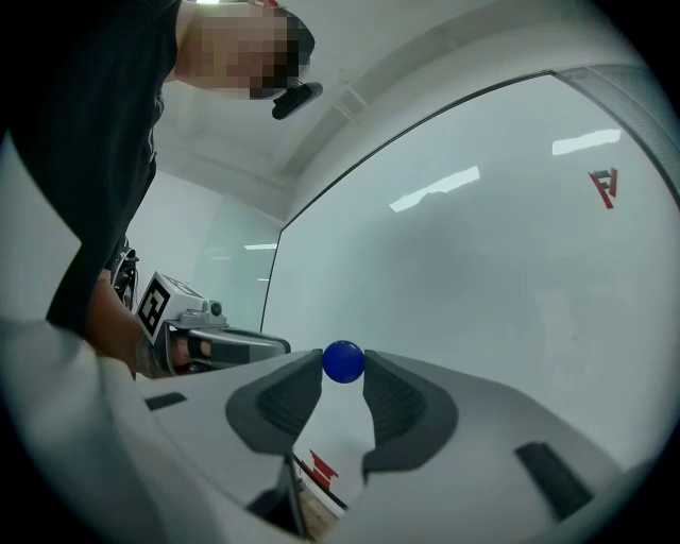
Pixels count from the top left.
Relative to the point at (336, 364), how far back does the point at (341, 124) sit (meters)? Tell me briefly.

The point at (341, 124) is 1.62m farther back.

The point at (228, 228) — depth (meters)? Tell me briefly.

Maybe 1.53m.

Is the point at (273, 155) farther from the camera than the point at (208, 252), or is it the other way around? Tell me briefly.

the point at (273, 155)

Need depth of the point at (237, 222) from the camera. (Unit: meters) Tell me briefly.

About 1.59m.

the camera and the point at (217, 247) less than 1m apart?

No

Work out how far the point at (208, 252) is from the point at (228, 228). (Unit: meters) Tell me briefly.

Approximately 0.33m.

distance from the point at (237, 222) to the point at (341, 124) (meters)? Tell me briefly.

Best guess: 1.86m.

